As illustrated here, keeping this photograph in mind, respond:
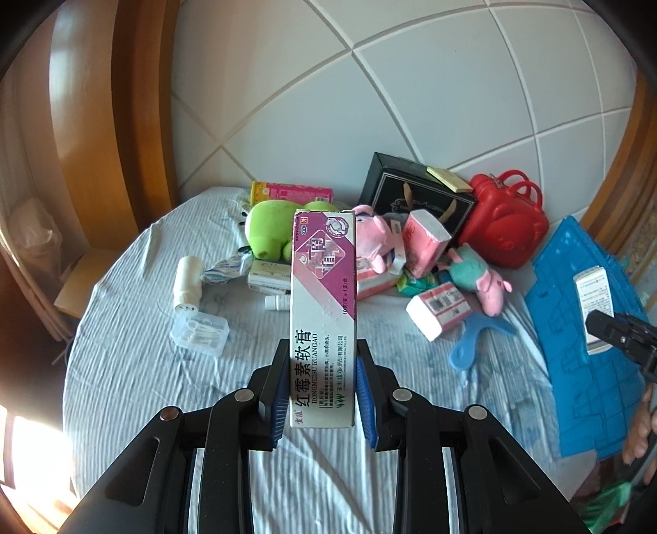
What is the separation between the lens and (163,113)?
42.1cm

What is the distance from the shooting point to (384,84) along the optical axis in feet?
1.536

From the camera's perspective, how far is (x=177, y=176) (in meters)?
0.649

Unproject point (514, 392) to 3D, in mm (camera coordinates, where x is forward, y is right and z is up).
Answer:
(403, 421, -246)

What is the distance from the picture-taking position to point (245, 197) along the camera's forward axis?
2.112 feet

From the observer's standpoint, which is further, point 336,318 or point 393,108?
point 393,108

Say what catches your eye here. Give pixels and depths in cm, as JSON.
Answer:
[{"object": "striped tablecloth", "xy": [136, 370], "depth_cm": 30.7}]

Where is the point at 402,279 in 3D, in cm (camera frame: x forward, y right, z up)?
(52.3, 16.7, 0.2)

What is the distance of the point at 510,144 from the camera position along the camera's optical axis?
1.733ft

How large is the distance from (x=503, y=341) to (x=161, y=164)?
970mm

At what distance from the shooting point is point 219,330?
0.374 metres

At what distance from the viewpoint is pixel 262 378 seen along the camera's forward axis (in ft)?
0.301

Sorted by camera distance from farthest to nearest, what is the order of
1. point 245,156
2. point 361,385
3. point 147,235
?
point 245,156 → point 147,235 → point 361,385

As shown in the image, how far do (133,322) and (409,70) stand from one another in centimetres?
80.3

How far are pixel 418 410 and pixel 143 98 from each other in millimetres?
722

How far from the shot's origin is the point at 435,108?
0.497m

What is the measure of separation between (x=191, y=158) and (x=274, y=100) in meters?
0.300

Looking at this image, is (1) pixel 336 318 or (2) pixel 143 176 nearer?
(1) pixel 336 318
